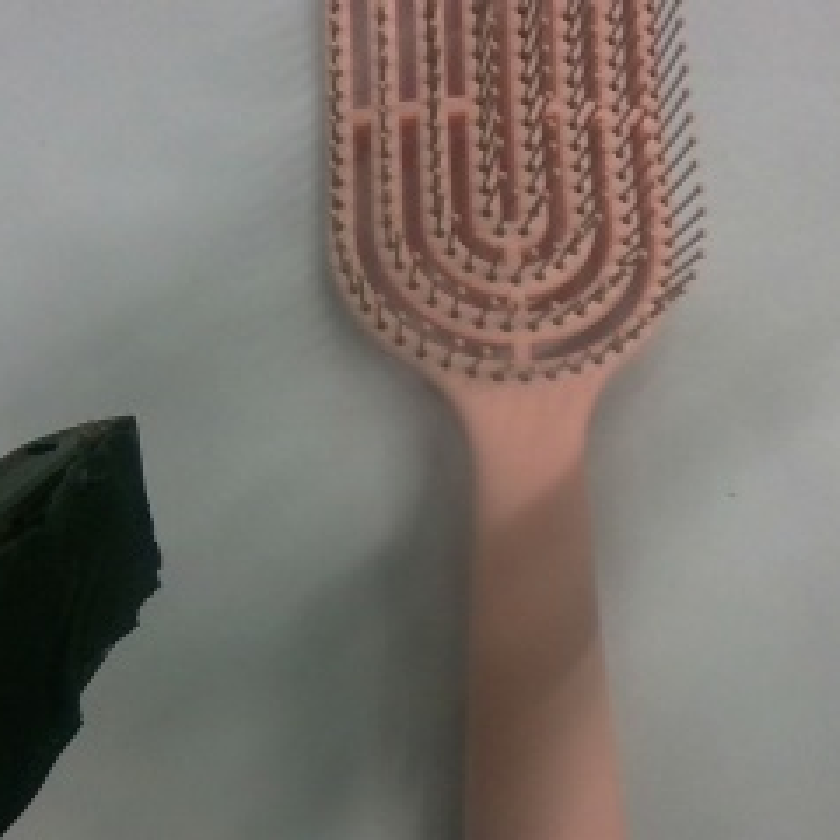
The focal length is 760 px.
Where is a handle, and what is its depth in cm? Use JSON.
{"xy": [540, 726], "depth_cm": 12.4}
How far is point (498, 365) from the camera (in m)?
0.141
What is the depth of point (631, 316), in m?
0.148
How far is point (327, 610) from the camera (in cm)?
15.1
